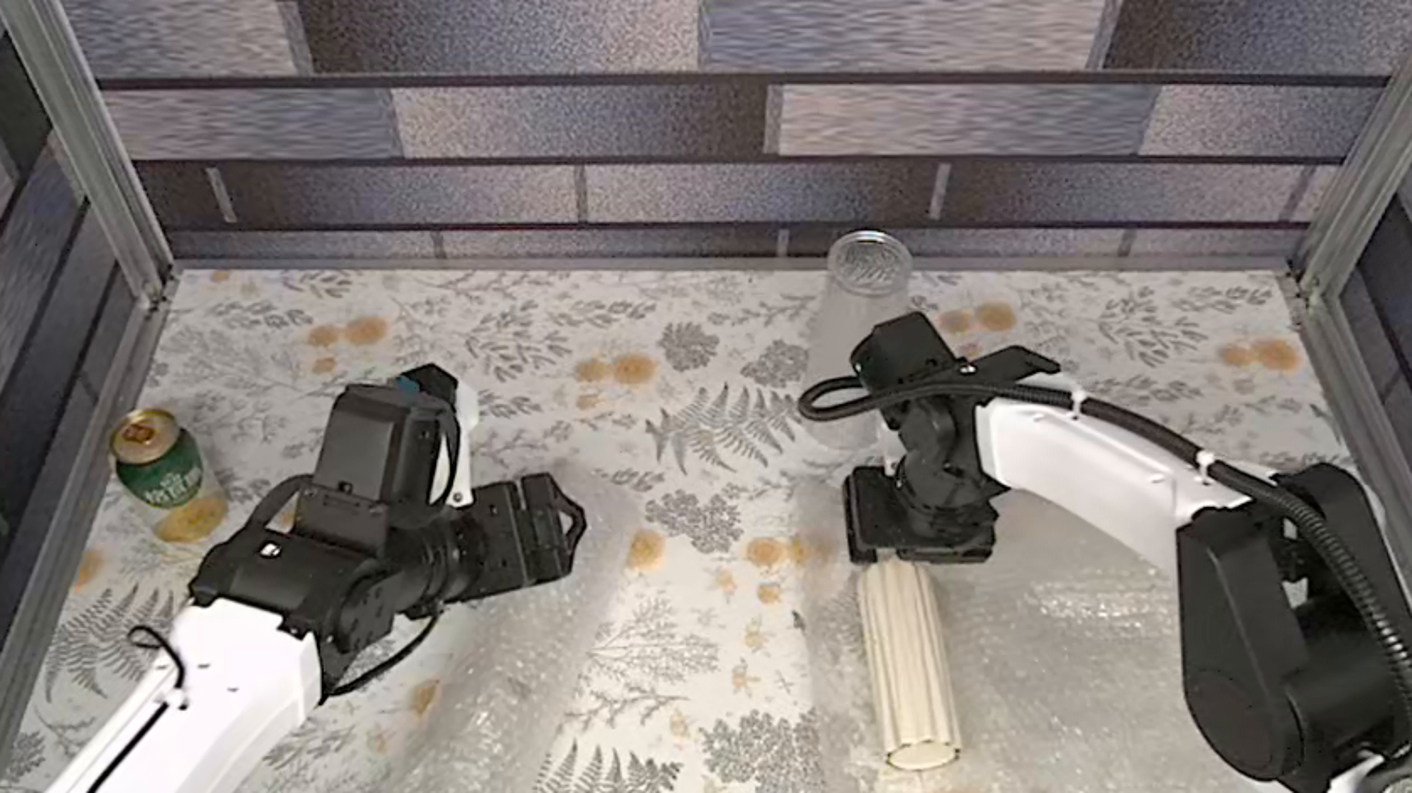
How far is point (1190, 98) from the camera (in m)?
1.13
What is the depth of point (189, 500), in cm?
99.3
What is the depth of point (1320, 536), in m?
0.59
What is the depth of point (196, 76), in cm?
110.7
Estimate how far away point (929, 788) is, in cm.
89.8
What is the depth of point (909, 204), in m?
1.23
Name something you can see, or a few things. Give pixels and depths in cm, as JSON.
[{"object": "green drink can", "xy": [159, 460], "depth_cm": 95.5}]
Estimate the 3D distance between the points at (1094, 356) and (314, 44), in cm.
77.3
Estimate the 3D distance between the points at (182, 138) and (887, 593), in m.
0.77
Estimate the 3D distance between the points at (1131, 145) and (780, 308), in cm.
37.3
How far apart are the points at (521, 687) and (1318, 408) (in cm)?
77.5
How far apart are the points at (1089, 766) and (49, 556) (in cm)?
89.0
